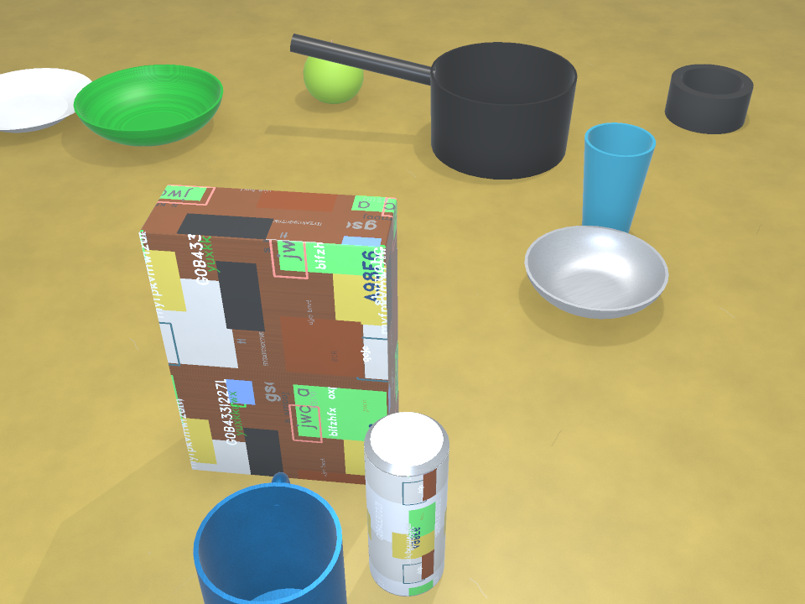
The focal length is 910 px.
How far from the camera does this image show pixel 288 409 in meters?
0.659

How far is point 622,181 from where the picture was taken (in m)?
0.893

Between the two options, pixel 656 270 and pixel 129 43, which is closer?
pixel 656 270

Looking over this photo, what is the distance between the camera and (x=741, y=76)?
1150 mm

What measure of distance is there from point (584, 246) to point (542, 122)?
17.4 cm

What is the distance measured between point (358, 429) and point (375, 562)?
9.7 centimetres

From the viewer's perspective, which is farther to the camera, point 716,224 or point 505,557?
point 716,224

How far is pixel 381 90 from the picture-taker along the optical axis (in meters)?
1.231

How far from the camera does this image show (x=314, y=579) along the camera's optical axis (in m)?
0.613

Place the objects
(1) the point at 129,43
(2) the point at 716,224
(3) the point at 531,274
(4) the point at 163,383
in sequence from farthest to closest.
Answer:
(1) the point at 129,43 > (2) the point at 716,224 > (3) the point at 531,274 > (4) the point at 163,383

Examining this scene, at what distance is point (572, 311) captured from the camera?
829 millimetres

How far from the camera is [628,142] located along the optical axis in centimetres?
93.0

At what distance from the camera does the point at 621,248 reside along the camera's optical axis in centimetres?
91.1

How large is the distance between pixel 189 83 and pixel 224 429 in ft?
2.125

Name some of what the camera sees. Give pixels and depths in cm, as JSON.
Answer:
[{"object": "cup", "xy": [615, 174], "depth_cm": 88.8}, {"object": "pot", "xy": [480, 125], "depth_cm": 101.1}]

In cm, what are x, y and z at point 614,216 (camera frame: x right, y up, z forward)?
(21.5, 8.7, 92.4)

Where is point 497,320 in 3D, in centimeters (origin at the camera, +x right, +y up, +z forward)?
(9.0, -1.7, 85.6)

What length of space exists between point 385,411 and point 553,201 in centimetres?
45.0
